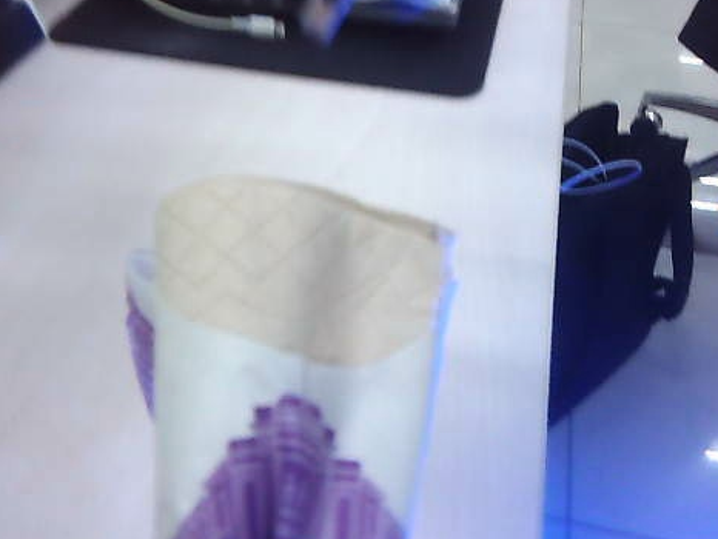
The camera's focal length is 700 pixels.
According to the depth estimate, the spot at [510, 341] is 27.1 cm from the camera.
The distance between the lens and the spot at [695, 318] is 122.0 cm.
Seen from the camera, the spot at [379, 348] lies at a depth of 9.5 cm.
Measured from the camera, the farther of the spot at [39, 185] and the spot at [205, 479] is the spot at [39, 185].
